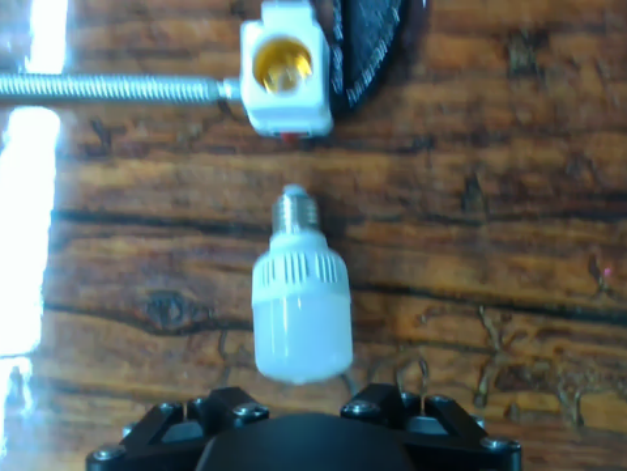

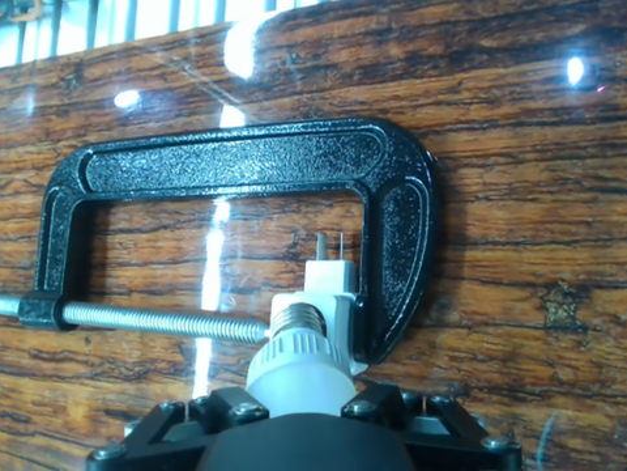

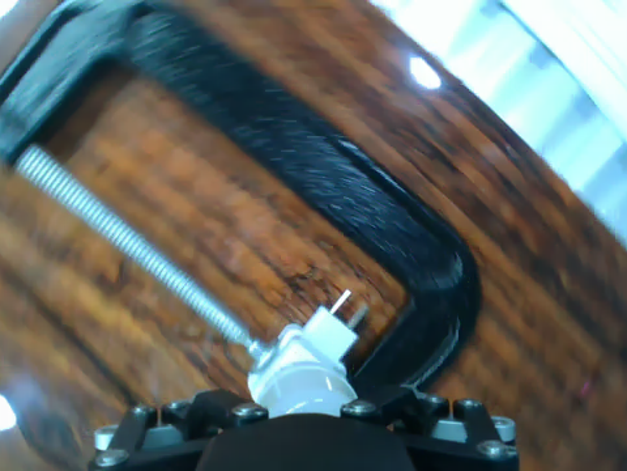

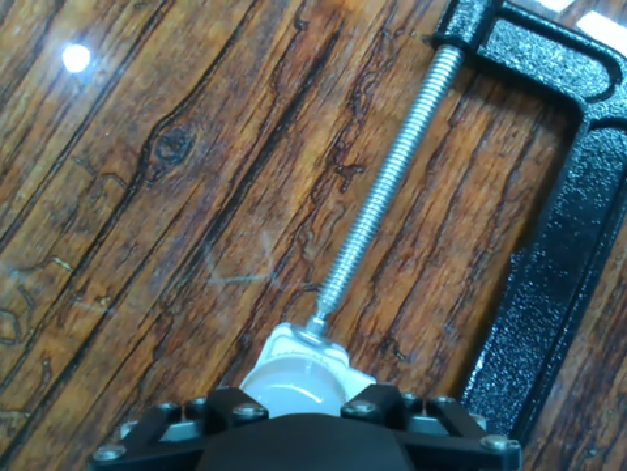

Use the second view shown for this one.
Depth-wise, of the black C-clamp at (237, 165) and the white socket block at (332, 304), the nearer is the white socket block.
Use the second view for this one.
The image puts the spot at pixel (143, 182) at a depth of forty centimetres.
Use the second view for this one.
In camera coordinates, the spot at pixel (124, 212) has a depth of forty-two centimetres.
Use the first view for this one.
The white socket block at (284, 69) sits thirty centimetres from the camera.
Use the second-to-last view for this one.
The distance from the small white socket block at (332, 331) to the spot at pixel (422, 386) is six centimetres.
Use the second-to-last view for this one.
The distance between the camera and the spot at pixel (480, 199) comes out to thirty-six centimetres.
